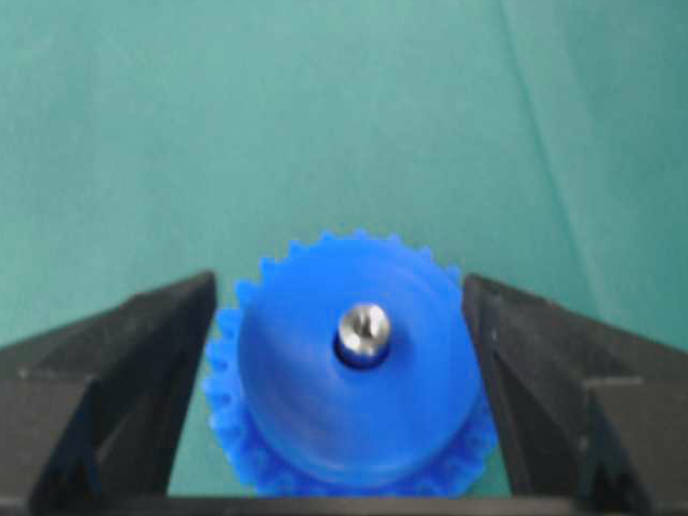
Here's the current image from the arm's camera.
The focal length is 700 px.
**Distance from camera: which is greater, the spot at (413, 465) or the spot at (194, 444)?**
The spot at (194, 444)

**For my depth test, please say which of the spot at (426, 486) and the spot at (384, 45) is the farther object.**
The spot at (384, 45)

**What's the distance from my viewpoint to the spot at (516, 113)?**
Approx. 25.7 cm

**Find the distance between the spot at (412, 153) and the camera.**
Approx. 24.7 cm

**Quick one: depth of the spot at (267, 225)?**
Approx. 23.1 cm

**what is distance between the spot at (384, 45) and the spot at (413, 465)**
Approx. 17.1 cm

